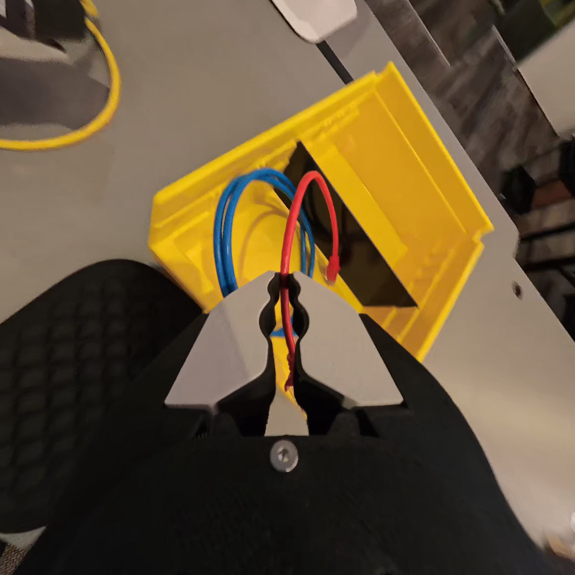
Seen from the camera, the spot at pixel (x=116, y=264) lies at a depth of 8 inches.
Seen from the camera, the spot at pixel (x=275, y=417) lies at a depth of 10 inches.
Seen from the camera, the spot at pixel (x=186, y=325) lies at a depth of 8 inches.
